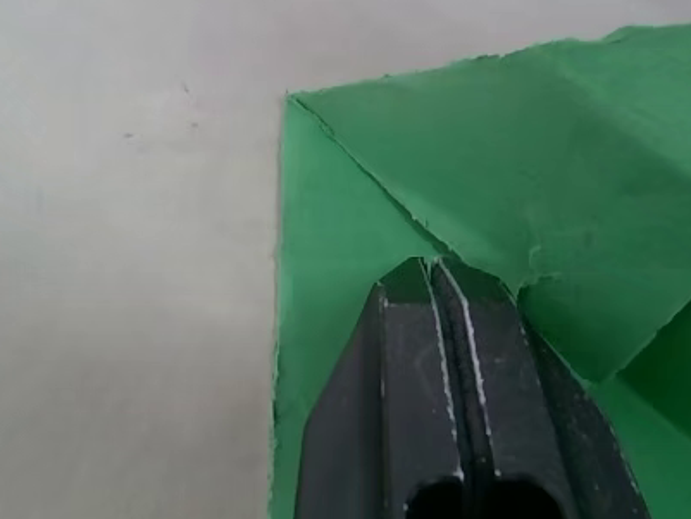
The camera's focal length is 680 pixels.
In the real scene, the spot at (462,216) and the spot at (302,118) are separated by 3.6 cm, point to point.
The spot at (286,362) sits 9.5 cm from the camera.
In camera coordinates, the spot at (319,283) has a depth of 10.0 cm.
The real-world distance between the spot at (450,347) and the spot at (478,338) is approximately 0.3 cm.
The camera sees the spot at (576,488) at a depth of 5.9 cm.
